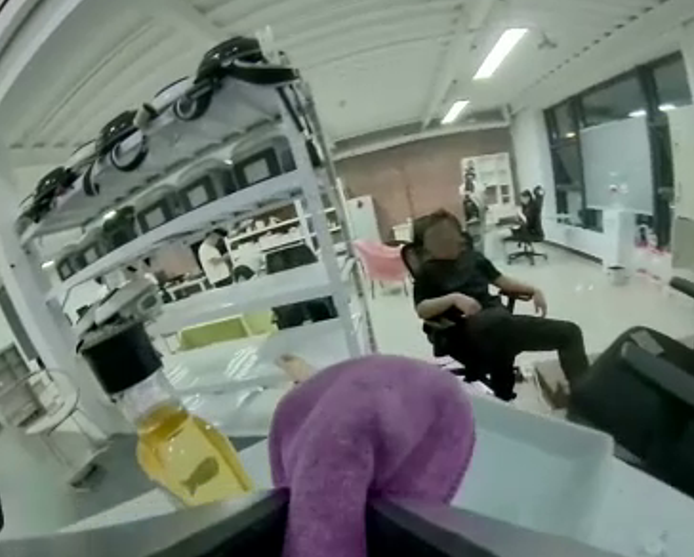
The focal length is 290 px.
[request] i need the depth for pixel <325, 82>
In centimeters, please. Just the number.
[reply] 326.1
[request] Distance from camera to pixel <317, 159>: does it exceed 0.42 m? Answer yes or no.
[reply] Yes
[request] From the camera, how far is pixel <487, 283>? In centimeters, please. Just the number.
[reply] 160.3
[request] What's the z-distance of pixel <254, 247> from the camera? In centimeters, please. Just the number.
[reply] 673.7
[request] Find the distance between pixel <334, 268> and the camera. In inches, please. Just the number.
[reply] 42.7
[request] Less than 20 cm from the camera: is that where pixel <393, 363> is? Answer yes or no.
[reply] Yes
